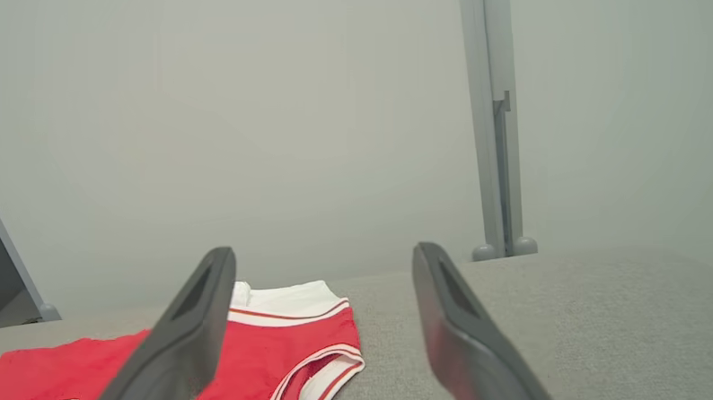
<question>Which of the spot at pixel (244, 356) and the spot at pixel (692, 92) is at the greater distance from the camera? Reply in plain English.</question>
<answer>The spot at pixel (692, 92) is the more distant one.</answer>
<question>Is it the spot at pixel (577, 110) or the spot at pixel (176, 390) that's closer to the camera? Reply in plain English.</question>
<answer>The spot at pixel (176, 390) is closest.</answer>
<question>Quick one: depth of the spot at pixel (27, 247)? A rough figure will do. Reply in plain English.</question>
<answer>Approximately 86 centimetres.</answer>
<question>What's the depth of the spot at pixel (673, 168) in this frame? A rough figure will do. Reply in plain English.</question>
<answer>Roughly 74 centimetres from the viewpoint.</answer>
